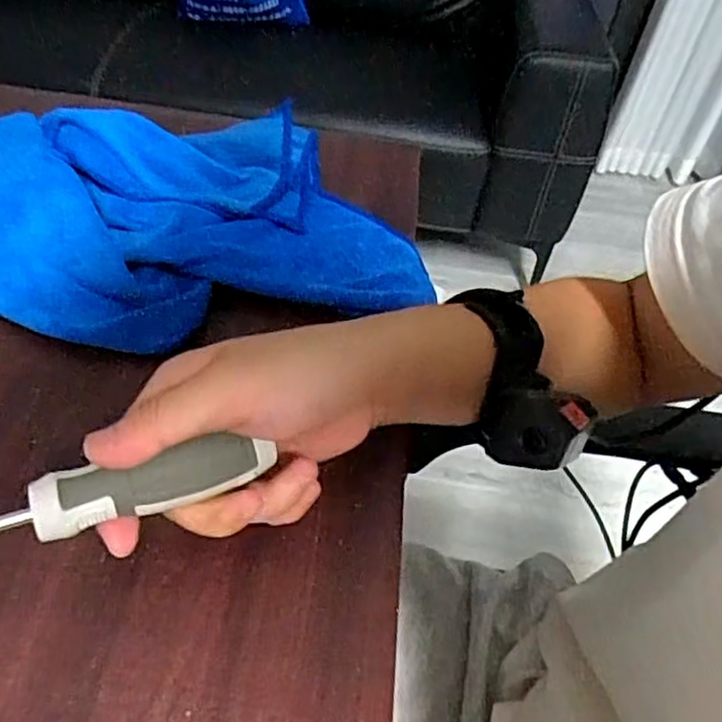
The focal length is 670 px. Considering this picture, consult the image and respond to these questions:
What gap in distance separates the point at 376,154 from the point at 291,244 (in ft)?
3.087

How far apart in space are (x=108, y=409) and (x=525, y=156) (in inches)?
46.96

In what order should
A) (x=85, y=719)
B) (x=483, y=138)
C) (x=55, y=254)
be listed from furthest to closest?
1. (x=483, y=138)
2. (x=55, y=254)
3. (x=85, y=719)

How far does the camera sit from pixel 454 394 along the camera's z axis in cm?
31.1

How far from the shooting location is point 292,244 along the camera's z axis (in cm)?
40.5

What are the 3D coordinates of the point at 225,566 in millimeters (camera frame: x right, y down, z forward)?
(-56, 83, 282)

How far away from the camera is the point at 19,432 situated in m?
0.314

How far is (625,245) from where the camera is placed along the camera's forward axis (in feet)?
6.019

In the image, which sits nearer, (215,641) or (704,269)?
(215,641)

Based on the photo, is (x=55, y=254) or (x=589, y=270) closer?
(x=55, y=254)

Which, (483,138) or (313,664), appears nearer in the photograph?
(313,664)

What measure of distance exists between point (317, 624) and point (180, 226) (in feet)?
0.765

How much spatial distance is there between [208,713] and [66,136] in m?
0.336

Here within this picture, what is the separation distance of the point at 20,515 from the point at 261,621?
0.327 ft

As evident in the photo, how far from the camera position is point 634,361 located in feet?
1.334

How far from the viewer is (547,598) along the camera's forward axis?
0.468m

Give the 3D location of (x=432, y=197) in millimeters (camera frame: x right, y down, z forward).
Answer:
(149, -346, 1381)

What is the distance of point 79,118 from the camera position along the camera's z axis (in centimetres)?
41.5

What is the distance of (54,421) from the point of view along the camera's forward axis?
12.57 inches

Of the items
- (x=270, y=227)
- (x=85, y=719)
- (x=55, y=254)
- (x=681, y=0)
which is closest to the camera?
(x=85, y=719)

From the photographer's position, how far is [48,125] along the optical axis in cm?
40.8

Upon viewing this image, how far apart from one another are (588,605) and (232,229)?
31.2cm

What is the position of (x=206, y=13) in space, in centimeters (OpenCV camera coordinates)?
(-34.2, -77.0, 140.1)
